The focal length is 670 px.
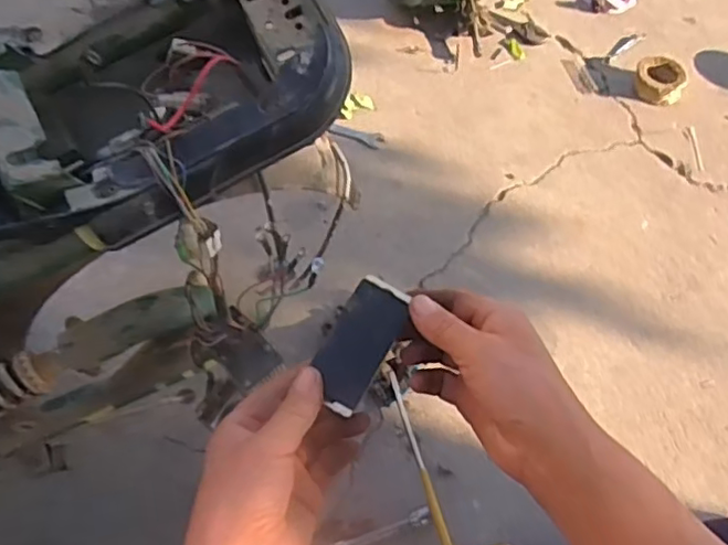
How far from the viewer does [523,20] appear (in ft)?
4.647

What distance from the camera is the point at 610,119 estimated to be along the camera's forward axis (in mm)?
1256

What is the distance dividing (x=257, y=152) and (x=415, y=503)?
1.805ft

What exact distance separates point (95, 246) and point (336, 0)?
123.8 centimetres

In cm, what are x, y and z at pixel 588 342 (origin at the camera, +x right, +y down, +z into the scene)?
(34.8, 10.9, 100.5)

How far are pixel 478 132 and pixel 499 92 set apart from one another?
0.125m

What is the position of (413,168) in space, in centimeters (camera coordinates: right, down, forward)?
(9.2, -18.5, 120.7)

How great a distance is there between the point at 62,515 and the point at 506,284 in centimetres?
71.2

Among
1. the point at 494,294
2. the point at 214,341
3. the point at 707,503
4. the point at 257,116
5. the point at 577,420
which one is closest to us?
the point at 577,420

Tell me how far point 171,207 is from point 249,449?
225 millimetres

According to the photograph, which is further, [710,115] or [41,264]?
[710,115]

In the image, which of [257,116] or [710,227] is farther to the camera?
[710,227]

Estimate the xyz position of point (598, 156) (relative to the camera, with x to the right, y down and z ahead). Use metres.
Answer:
(0.429, -0.211, 1.203)

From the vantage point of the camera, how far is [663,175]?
1189mm

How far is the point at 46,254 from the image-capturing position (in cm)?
51.5

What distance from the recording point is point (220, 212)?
1.098 metres

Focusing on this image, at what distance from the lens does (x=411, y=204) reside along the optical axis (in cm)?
114.5

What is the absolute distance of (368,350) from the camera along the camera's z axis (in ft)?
1.339

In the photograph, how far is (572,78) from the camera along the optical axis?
1318 mm

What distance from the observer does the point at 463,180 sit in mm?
1184

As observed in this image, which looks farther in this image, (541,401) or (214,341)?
(214,341)

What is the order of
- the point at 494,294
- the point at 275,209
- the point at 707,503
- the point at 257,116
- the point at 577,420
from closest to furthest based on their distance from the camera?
the point at 577,420
the point at 257,116
the point at 707,503
the point at 494,294
the point at 275,209

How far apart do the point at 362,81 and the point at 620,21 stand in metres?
0.568
